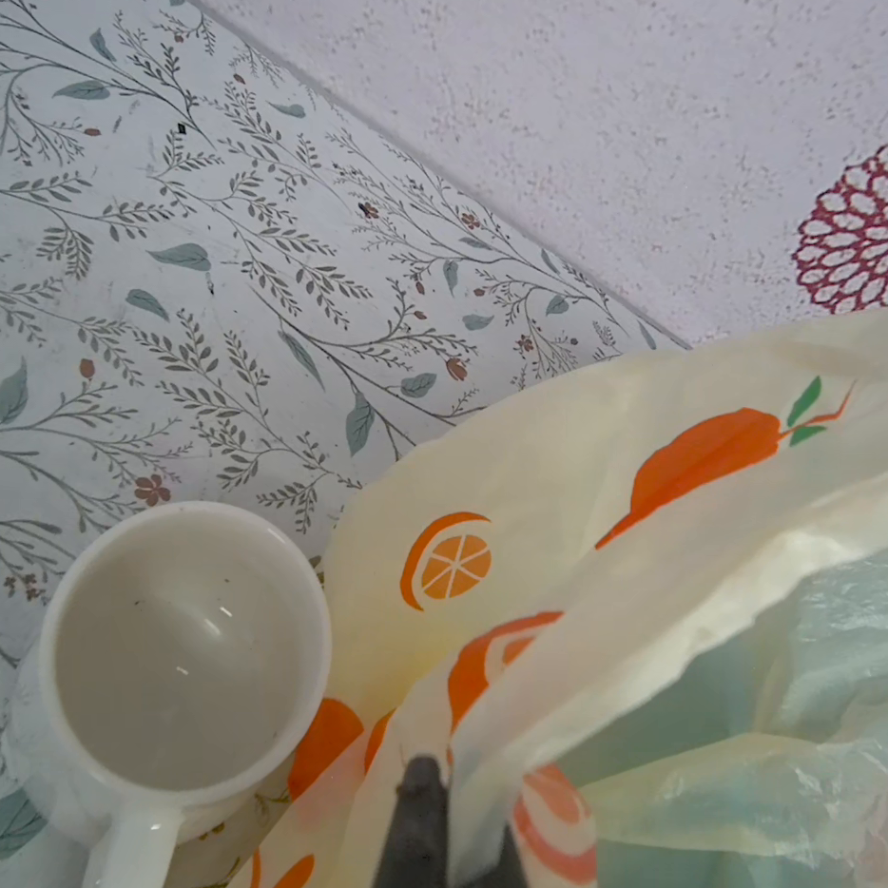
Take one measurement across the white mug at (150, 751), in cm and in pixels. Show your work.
True size ~ 6.6 cm
Opposite edges: (23, 662), (233, 809)
Size in the image = sqrt((233 - 23)**2 + (809 - 662)**2) = 256 px
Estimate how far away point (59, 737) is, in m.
0.160
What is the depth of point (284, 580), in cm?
21.5
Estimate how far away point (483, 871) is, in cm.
7.1
